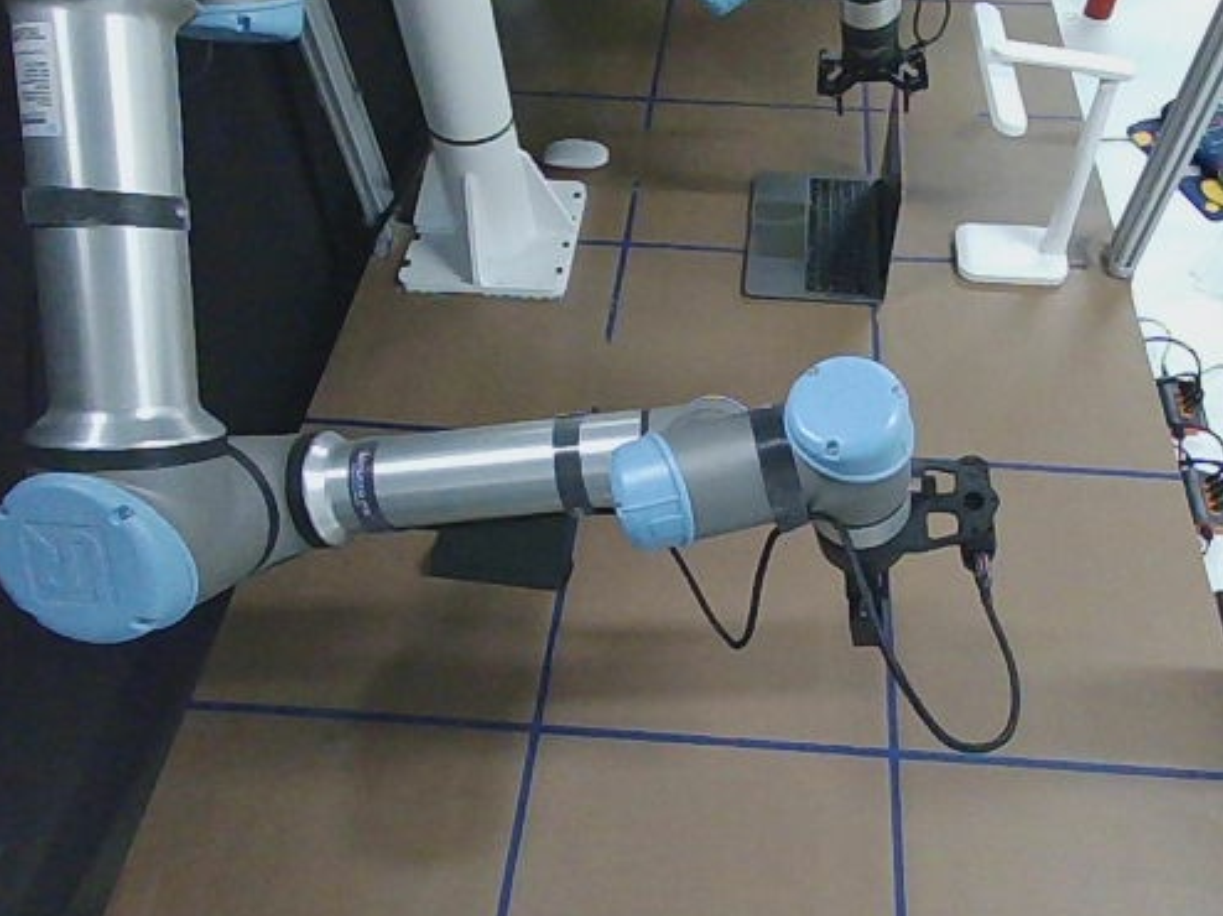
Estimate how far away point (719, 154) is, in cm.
162.2
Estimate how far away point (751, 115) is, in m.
1.692
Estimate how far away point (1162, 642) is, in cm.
108.4
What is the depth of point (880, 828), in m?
0.961
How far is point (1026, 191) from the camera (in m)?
1.563
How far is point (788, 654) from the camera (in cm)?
107.4
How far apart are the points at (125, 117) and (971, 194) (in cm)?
131.5
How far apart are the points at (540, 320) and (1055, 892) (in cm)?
100.4
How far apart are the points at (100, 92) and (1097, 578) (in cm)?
108.7
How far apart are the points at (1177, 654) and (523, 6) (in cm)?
171.8
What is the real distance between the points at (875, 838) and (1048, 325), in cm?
81.4
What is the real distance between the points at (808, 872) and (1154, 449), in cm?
74.0
